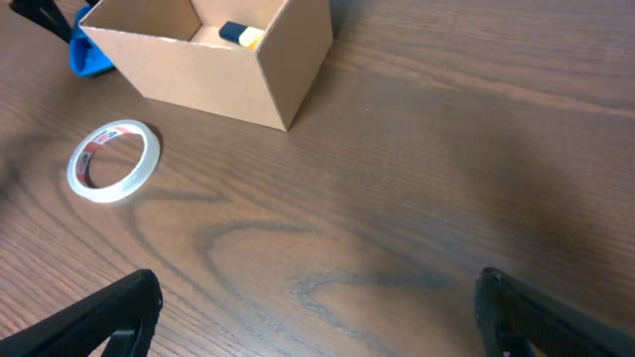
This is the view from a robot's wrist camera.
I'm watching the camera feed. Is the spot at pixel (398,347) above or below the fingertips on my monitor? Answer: below
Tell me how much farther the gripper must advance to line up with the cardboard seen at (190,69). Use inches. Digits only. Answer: 8.8
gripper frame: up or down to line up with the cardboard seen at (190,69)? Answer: up
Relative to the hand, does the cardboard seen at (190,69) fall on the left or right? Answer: left
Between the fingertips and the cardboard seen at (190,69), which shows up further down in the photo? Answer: the fingertips
